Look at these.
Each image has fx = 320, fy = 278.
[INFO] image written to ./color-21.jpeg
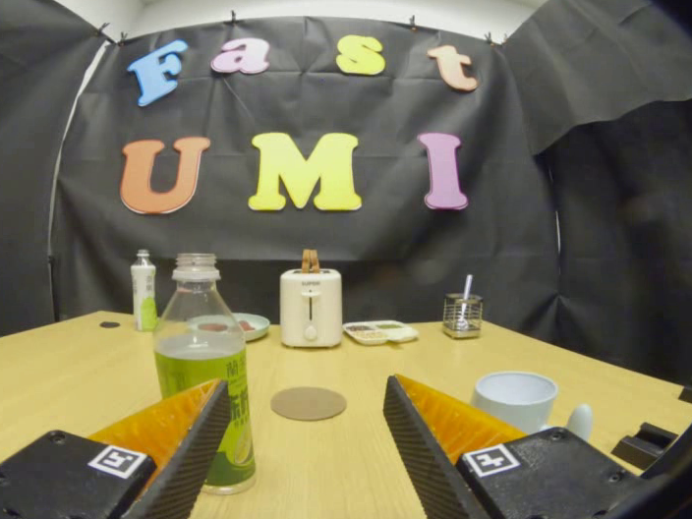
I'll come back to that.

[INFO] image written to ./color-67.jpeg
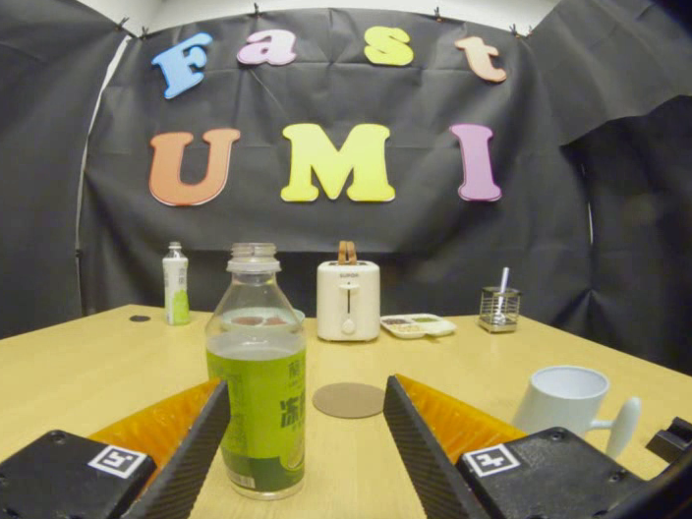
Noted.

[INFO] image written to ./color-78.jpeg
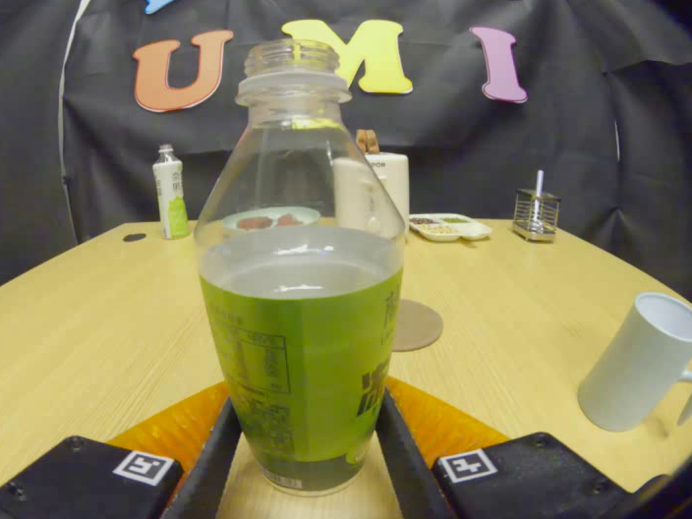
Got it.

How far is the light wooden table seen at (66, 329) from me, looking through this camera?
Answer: 0.227 metres
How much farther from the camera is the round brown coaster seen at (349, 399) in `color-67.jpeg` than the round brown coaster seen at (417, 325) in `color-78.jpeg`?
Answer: 0.053 metres
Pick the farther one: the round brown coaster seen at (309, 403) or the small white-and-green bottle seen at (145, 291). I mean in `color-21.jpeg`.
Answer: the small white-and-green bottle
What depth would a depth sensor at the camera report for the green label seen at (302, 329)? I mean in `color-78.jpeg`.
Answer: 0.079 metres
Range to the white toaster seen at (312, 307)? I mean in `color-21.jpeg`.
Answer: 0.606 metres
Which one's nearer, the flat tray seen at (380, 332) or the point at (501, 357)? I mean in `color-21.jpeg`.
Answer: the point at (501, 357)
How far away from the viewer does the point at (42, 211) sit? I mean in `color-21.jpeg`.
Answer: 0.663 metres
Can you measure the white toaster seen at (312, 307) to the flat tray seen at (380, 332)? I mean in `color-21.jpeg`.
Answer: 0.177 metres
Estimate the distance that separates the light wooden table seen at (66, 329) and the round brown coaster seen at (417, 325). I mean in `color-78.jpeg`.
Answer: 0.365 metres
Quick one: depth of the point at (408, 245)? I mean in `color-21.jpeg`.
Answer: 0.947 metres
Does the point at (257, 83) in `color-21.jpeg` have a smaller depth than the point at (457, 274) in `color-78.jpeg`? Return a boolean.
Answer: false
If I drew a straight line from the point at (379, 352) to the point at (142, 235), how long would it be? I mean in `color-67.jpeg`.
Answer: 0.794 metres
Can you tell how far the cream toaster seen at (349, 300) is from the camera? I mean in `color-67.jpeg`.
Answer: 0.600 metres
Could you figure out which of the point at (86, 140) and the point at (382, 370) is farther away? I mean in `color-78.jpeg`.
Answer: the point at (86, 140)
